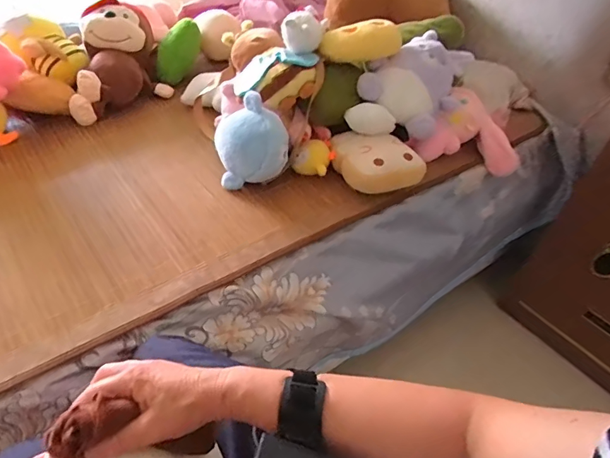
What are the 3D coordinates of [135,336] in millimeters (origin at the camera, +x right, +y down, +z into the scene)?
(-247, 156, 617)

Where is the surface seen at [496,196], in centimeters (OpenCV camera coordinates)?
(44.6, -7.6, 106.3)

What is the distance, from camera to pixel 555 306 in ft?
4.200

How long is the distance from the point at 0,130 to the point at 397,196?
2.753 ft

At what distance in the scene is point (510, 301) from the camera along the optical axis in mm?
1326

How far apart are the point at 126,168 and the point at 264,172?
29.1 cm

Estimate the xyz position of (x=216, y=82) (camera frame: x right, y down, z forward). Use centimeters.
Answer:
(-20.4, -33.5, 100.3)

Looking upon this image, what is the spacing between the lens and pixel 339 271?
818mm

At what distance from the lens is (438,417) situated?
0.345m

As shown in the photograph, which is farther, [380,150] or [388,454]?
[380,150]

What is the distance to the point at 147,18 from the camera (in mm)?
1178

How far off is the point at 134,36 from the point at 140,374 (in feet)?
3.110

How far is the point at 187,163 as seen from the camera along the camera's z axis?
89.9 cm

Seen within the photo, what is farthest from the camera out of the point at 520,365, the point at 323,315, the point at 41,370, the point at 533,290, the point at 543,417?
the point at 520,365

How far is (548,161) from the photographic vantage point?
3.706ft

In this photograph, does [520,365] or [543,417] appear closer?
[543,417]

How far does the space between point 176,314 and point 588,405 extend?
1.359 m

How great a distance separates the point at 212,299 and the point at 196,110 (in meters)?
0.528

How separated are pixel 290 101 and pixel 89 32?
0.567 m

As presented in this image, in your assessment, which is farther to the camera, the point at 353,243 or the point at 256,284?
the point at 353,243

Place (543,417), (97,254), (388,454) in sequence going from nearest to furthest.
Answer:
(543,417), (388,454), (97,254)

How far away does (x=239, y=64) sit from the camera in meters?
0.923

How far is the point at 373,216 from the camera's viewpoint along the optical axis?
0.853 metres
